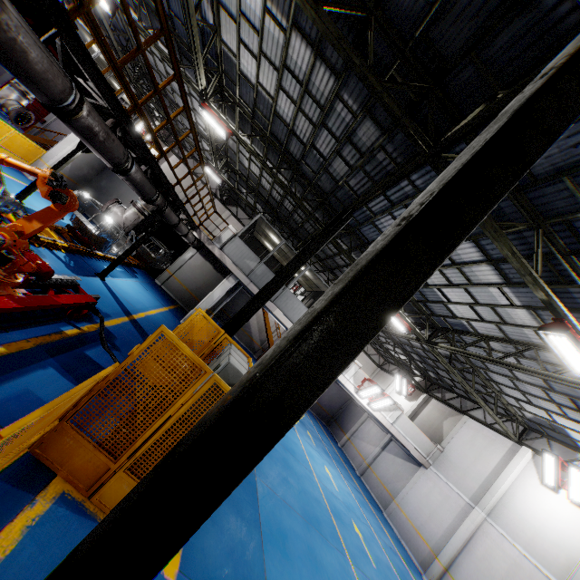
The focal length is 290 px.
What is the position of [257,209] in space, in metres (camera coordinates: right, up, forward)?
(-2.64, 6.59, 23.83)

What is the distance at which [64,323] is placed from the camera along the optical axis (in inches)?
261

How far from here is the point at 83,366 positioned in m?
5.95

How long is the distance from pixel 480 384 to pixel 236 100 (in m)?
19.1

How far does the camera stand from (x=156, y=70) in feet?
57.4

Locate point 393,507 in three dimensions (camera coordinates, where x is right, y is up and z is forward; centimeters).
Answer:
(628, -1314, 1756)

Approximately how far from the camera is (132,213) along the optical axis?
803 cm

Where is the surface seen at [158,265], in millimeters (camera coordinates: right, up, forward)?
(-9037, 1708, 19875)

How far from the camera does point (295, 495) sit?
9.38 metres

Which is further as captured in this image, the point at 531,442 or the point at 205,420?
the point at 531,442

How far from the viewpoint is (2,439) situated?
6.44 ft

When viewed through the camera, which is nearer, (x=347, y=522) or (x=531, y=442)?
(x=347, y=522)

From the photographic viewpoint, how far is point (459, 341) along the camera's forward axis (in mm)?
14109

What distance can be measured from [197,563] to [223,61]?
1482 centimetres

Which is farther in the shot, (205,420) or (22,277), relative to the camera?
(22,277)

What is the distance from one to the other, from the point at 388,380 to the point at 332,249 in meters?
16.4

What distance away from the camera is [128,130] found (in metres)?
5.91

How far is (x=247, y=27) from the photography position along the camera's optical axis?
351 inches

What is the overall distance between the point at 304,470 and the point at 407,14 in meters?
14.5

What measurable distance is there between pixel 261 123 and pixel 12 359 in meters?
12.1

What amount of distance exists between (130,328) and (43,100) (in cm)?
715

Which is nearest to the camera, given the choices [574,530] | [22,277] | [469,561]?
[22,277]

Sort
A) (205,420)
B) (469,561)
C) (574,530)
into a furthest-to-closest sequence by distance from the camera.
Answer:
1. (469,561)
2. (574,530)
3. (205,420)
